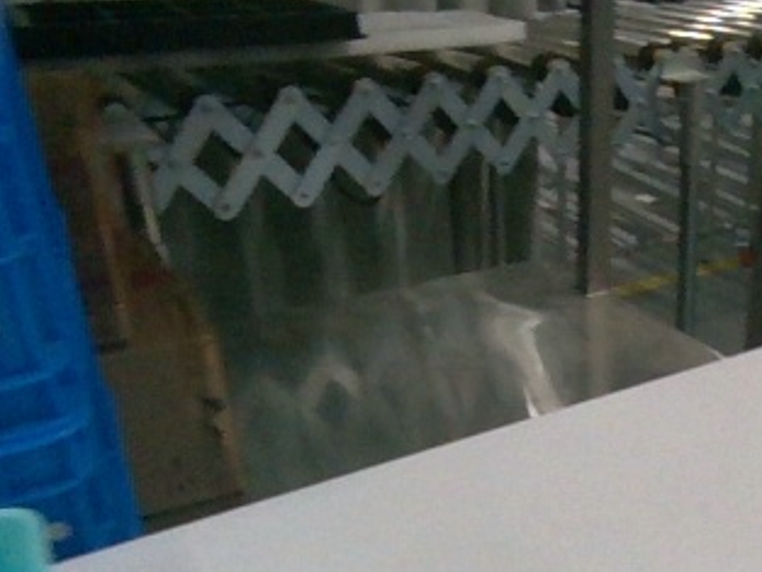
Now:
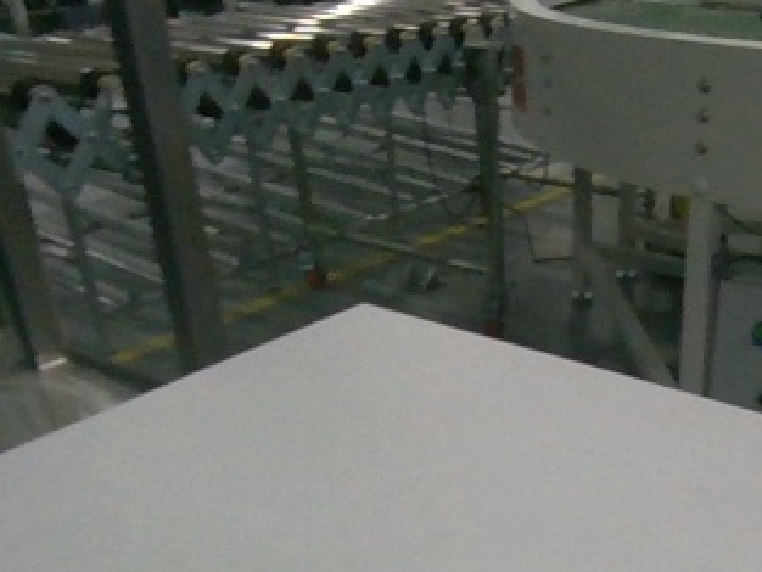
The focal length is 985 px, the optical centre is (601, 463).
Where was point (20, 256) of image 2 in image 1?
[598, 201]
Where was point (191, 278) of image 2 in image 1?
out of view
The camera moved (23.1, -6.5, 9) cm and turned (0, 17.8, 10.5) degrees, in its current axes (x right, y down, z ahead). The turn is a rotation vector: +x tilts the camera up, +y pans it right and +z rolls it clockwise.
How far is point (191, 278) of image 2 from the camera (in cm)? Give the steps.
Match in image 1: out of view, so can't triangulate
Estimated depth ≈ 101.1 cm
